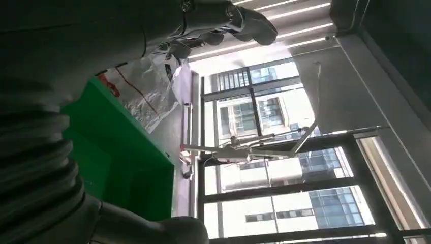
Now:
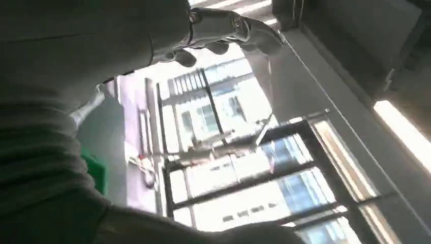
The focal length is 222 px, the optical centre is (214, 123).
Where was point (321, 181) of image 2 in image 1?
[359, 199]
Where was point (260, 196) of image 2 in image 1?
[289, 204]
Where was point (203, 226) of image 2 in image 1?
[227, 222]
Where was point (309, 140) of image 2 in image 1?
[352, 156]
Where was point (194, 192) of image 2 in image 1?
[225, 189]
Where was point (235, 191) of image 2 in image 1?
[264, 195]
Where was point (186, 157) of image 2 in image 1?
[222, 153]
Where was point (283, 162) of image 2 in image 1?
[319, 174]
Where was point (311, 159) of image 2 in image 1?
[351, 175]
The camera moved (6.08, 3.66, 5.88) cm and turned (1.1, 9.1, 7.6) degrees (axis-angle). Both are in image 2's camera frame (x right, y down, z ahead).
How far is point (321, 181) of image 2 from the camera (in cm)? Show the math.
In image 1: (359, 199)
Lens distortion: small
With the camera's turn undone = (359, 199) rotated by (-1.1, -9.1, -7.6) degrees = (322, 181)
Shift in x = 322 - 321 = 1 px, too small to triangulate
Estimated depth ~ 311.7 cm
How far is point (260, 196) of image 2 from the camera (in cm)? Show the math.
In image 1: (289, 204)
Lens distortion: small
With the camera's turn undone = (289, 204) rotated by (-1.1, -9.1, -7.6) degrees = (262, 197)
Shift in x = 262 - 260 = 2 px, too small to triangulate
Estimated depth ~ 324.3 cm
